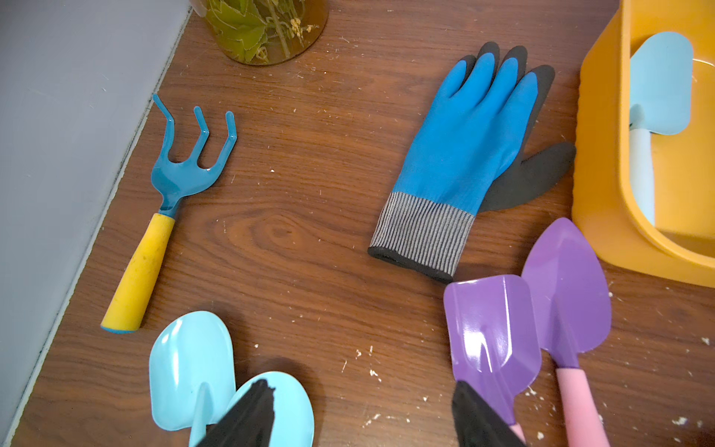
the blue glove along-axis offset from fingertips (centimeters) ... 18.7
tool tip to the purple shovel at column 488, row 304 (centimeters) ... 14.6
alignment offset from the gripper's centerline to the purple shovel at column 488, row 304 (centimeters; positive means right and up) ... (10.3, -4.4)
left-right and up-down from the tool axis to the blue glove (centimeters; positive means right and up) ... (10.5, 5.6)
